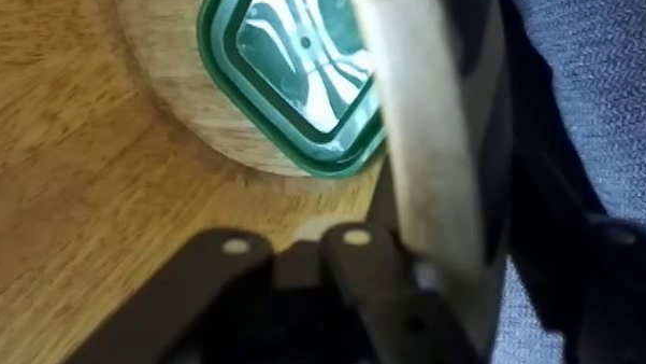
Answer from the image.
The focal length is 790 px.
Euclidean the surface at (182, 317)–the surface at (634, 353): 2.3 inches
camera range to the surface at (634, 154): 15.0 inches
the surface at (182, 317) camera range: 4.2 inches
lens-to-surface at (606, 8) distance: 14.1 inches
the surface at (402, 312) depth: 4.0 inches
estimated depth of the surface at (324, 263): 4.9 inches
